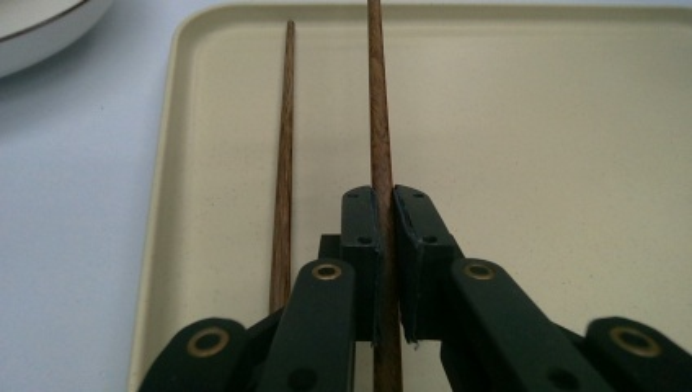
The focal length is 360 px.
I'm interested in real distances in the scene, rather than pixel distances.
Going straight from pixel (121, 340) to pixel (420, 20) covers 22.5 cm.
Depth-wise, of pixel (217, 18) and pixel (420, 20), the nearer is pixel (217, 18).
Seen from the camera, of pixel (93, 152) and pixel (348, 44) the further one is pixel (348, 44).
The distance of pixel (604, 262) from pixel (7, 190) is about 23.0 cm.
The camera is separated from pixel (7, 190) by 13.0 cm.
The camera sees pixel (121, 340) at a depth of 10.6 cm.
